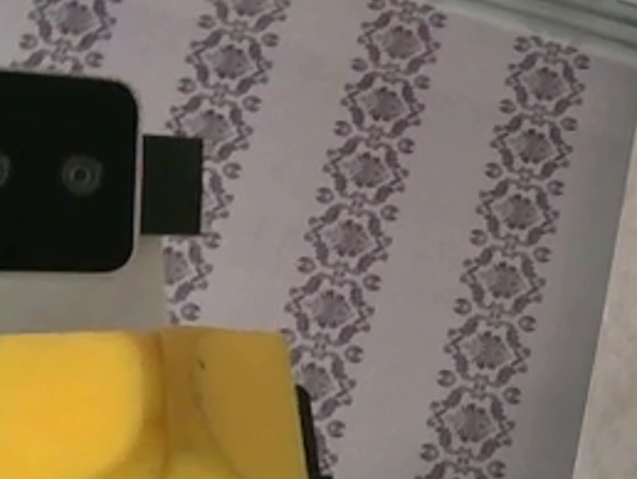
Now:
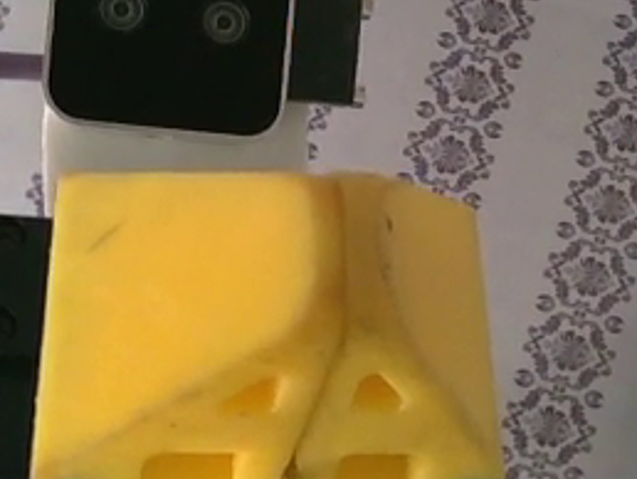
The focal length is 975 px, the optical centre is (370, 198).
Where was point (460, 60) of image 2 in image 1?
[356, 147]
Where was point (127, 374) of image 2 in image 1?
moved
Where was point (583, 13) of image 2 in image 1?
[471, 100]
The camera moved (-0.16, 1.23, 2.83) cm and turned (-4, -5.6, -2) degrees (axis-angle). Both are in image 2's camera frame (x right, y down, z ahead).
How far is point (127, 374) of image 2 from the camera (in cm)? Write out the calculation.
In image 1: it moved, so can't triangulate
Depth ≈ 9.2 cm
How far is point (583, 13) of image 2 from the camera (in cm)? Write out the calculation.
In image 1: (471, 100)
Lens distortion: small
With the camera's turn undone = (471, 100) rotated by (4, 5.6, 2) degrees = (575, 34)
Disparity in y = 34 − 13 = 21 px
Pixels from centre = 34 − 198 = -164 px
Depth = (focal length × move down − pixels from centre × move ahead) ÷ disparity = (975 × 1.23 − (-164) × 2.83) ÷ 21 = (1199.25 − (-464.12)) ÷ 21 = 1663.37 ÷ 21 = 79.2 cm
